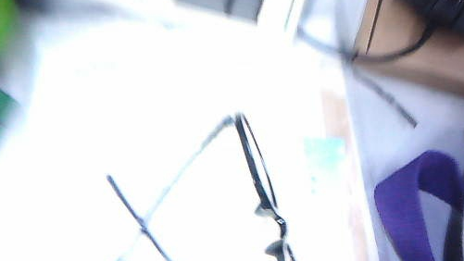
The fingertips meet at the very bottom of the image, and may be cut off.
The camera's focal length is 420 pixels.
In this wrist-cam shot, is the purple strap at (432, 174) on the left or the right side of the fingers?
right
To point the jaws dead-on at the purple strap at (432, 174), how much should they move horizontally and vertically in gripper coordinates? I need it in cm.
12.9cm right, 9.3cm down
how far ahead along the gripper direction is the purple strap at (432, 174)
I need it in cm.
about 12.9cm
